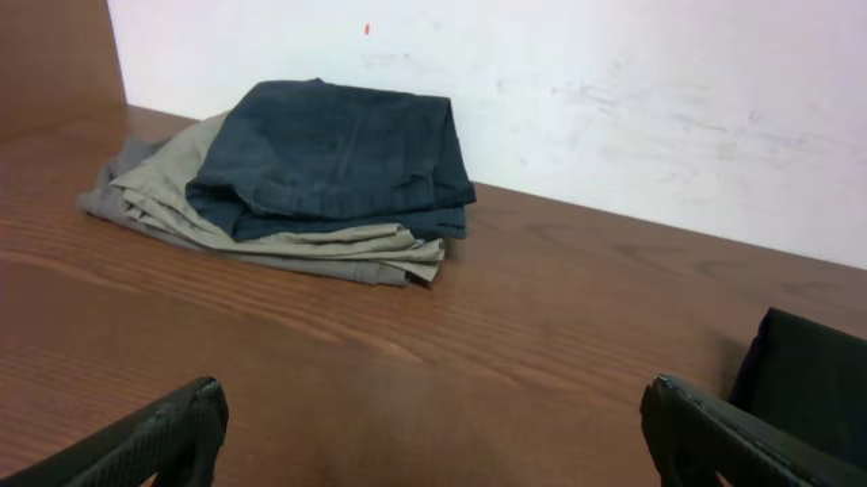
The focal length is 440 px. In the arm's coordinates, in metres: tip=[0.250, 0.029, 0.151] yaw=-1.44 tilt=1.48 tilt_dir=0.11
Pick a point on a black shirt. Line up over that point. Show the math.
Black shirt: pixel (813, 386)
Where the gripper would land: below the image
Offset right in the image ≈ 0.285 m
Offset up in the image ≈ 0.140 m
Image right, in the arm's axes = (cos(yaw), sin(yaw)) = (cos(-1.44), sin(-1.44)) = (0.130, -0.991)
Image up, in the arm's axes = (-sin(yaw), cos(yaw)) = (0.991, 0.130)
Move = offset right × image right + offset up × image up = 0.285 × (0.130, -0.991) + 0.140 × (0.991, 0.130) = (0.176, -0.264) m
New position = tip + move = (0.250, 0.029) + (0.176, -0.264) = (0.426, -0.235) m
Length of the move = √(0.176² + (-0.264)²) = 0.317 m
Lined up to begin with (within 0.02 m)? 0.317 ≥ 0.02, so no
